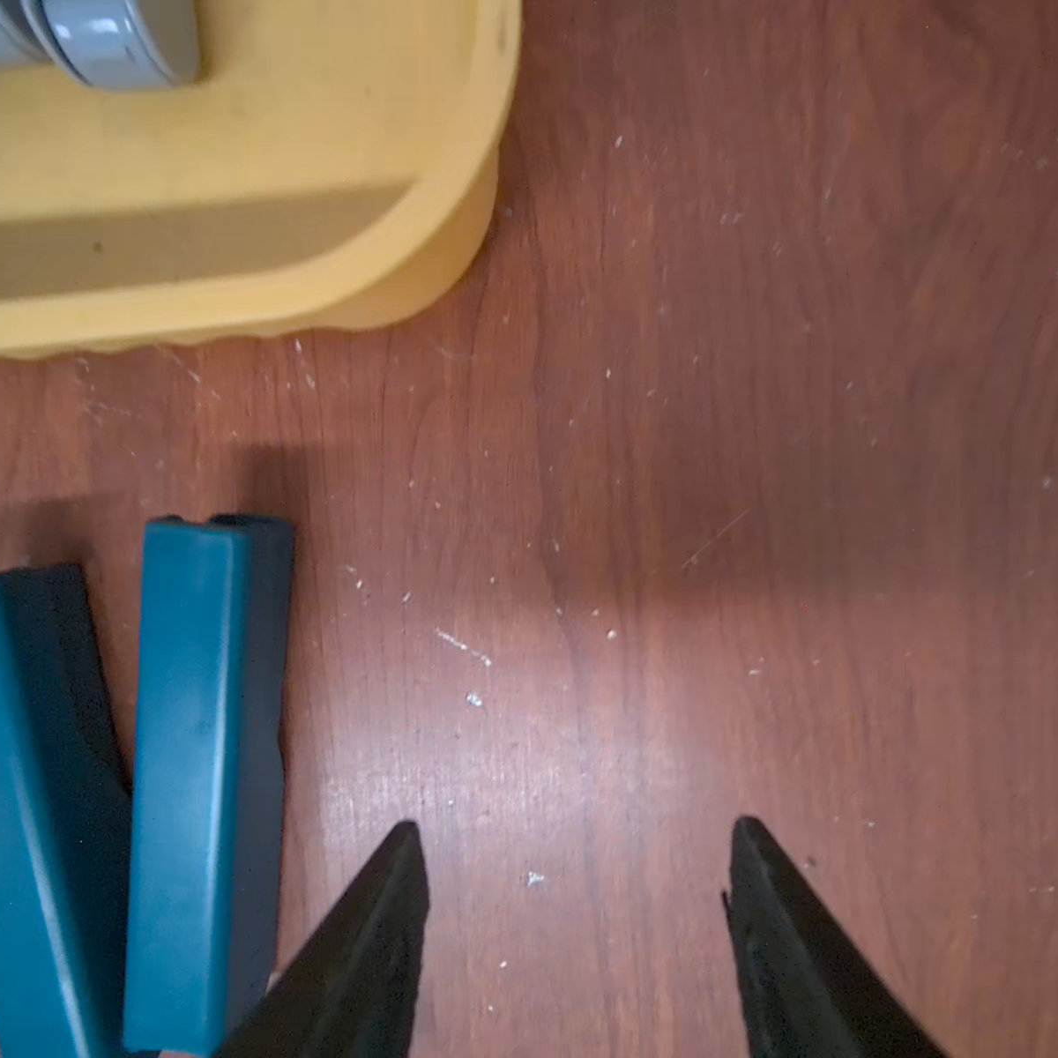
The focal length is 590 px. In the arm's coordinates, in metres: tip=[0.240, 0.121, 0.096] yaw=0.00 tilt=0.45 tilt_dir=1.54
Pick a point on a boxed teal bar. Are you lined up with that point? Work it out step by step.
Boxed teal bar: at (219, 567)
Spot straight below the gripper: (586, 694)
Offset right in the image ≈ -0.092 m
Offset up in the image ≈ 0.039 m
Image right, in the arm's axes = (cos(yaw), sin(yaw)) = (cos(0.00), sin(0.00)) = (1.000, 0.000)
Image up, in the arm's axes = (-sin(yaw), cos(yaw)) = (0.000, 1.000)
Move = offset right · image right + offset up · image up = -0.092 · (1.000, 0.000) + 0.039 · (0.000, 1.000) = (-0.092, 0.039) m
Goal = tip + move = (0.240, 0.121) + (-0.092, 0.039) = (0.148, 0.160) m
Distance to move = √((-0.092)² + 0.039²) = 0.100 m
Lined up (within 0.02 m)? 0.100 ≥ 0.02, so no
